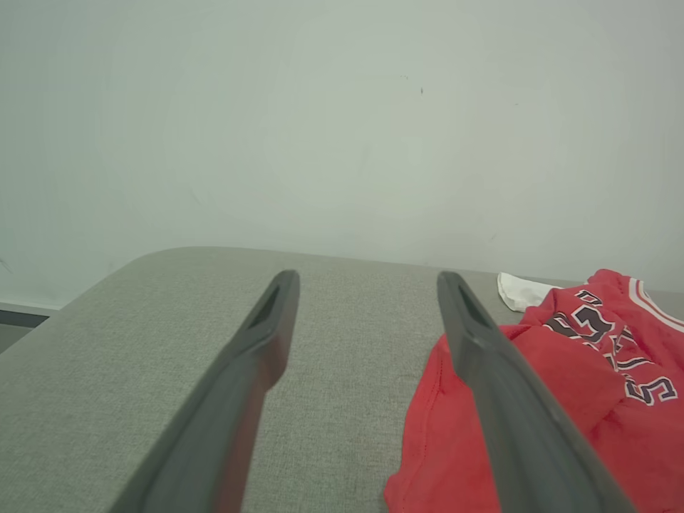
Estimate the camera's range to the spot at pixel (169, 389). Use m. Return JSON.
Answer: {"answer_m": 0.264}
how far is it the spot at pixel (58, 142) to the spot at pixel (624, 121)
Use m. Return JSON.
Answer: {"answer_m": 1.032}
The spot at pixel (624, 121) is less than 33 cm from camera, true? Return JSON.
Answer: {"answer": false}
